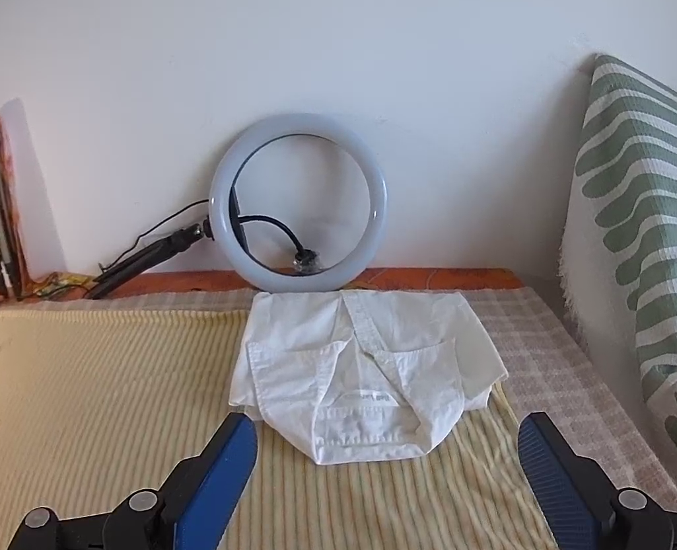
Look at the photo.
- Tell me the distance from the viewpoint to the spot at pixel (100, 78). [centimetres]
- Approximately 47.6 cm.
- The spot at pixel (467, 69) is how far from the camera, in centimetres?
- Approximately 51.5 cm.
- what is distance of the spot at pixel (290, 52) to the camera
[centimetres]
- Approximately 49.3 cm.
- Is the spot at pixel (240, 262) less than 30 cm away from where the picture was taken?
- No.
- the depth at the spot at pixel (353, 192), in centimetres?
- Approximately 58.8 cm.
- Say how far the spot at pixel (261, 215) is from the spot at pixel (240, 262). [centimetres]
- Approximately 8.3 cm.
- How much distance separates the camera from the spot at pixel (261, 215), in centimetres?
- Approximately 59.3 cm.
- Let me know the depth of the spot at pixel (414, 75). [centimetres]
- Approximately 51.8 cm.
